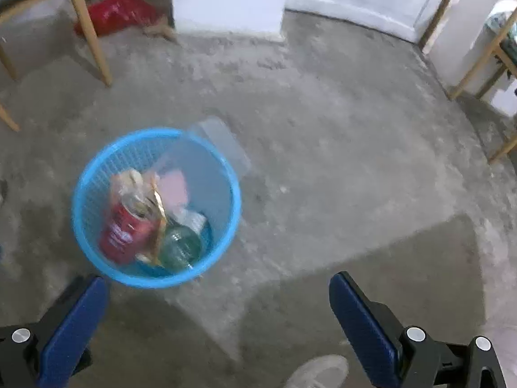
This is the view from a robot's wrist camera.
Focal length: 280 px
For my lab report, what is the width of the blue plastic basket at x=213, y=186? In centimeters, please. 22.8 cm
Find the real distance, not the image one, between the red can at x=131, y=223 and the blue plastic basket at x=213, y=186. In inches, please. 5.0 in
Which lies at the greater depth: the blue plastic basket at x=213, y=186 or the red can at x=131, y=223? The blue plastic basket
